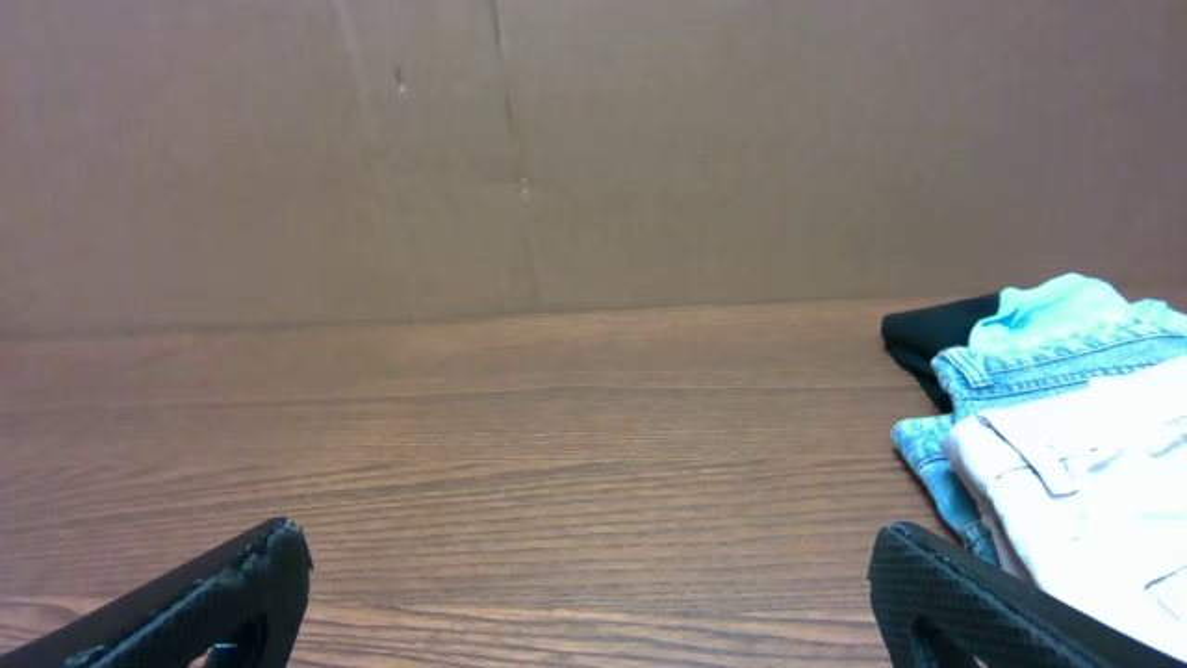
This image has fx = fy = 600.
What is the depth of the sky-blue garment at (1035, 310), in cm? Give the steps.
Real span ≈ 10.5 cm
Endpoints: (979, 323), (1116, 292)
Span in pixels = √((1116 − 979)² + (323 − 292)²) = 140 px
Depth = focal length × real span / span in pixels = 600 × 10.5 / 140 = 45.0 cm
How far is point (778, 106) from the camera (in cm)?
54.4
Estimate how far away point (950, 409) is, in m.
0.41
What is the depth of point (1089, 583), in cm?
25.4
